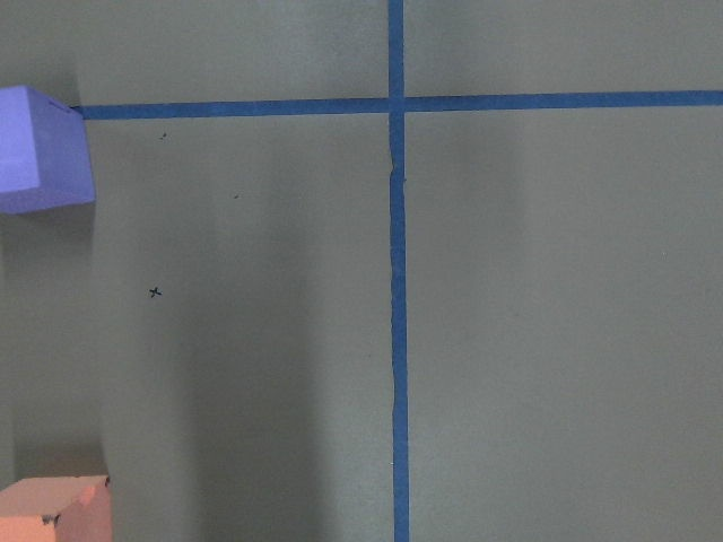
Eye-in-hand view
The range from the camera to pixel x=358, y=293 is 352 millimeters.
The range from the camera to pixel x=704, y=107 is 349 millimeters.
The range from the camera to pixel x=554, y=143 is 350 millimeters.
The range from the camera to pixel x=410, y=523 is 352 millimeters.
